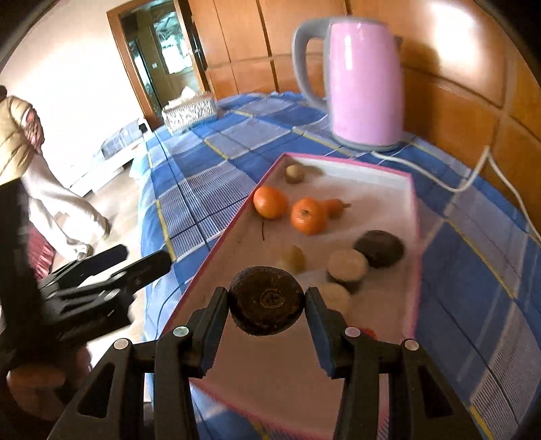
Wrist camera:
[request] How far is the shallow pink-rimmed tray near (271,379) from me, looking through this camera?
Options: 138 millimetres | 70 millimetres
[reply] 138 millimetres
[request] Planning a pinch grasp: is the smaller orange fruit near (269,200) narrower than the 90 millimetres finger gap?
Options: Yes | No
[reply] Yes
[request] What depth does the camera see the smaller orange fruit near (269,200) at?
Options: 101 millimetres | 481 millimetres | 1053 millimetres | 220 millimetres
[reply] 220 millimetres
